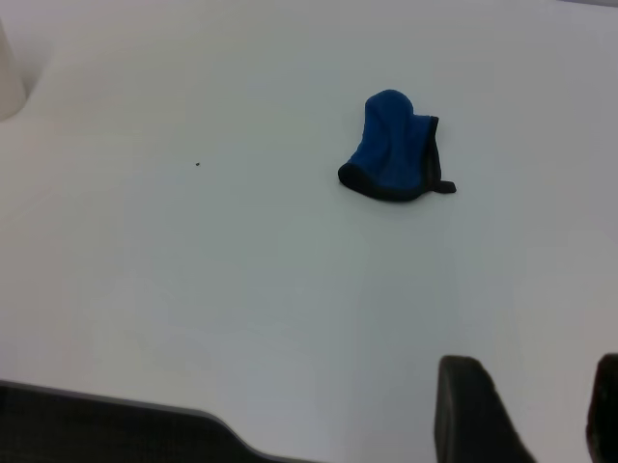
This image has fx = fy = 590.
Depth of the spot at pixel (592, 367) from the viewer? A rough figure will do.
about 49 centimetres

What's the distance to the spot at pixel (390, 322) from the camera position? A rough figure will do.
about 51 centimetres

How far is the spot at pixel (136, 289) from me, looking through this camera? A rough figure will do.
about 52 centimetres

Report the depth value at the spot at pixel (181, 404). A rough figure will do.
about 47 centimetres

What depth does the camera see the spot at pixel (397, 419) at? A rough figure will do.
about 46 centimetres

the depth at the spot at pixel (154, 292)? A rough figure will do.
about 52 centimetres

